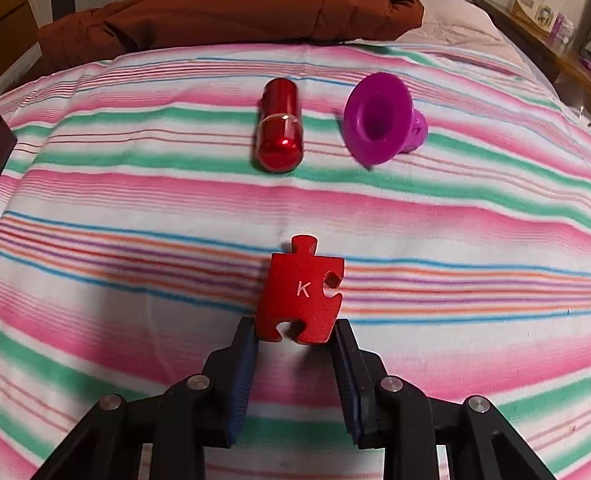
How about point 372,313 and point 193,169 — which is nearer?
point 372,313

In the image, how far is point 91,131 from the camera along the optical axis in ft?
0.586

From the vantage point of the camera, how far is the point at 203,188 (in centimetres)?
15.7

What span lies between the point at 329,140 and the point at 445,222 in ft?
0.284

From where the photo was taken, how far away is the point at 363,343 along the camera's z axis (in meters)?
0.121

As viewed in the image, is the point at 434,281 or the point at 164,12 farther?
the point at 164,12

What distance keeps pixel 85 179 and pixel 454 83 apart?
32.4 centimetres

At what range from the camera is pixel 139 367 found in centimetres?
10.8

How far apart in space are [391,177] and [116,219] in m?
0.160

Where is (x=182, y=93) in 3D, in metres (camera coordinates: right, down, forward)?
(-0.088, -0.115, 0.199)

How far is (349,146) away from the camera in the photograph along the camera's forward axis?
176 millimetres

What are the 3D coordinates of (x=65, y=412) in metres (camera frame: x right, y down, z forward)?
(-0.110, 0.081, 0.090)

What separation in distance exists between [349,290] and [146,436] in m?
0.103

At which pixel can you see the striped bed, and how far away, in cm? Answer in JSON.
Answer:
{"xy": [487, 221], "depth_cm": 15.6}

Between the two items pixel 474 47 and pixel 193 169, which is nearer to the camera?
pixel 193 169

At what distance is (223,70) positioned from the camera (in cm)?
21.6

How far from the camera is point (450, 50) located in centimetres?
28.1

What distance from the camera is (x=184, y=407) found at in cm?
6.4
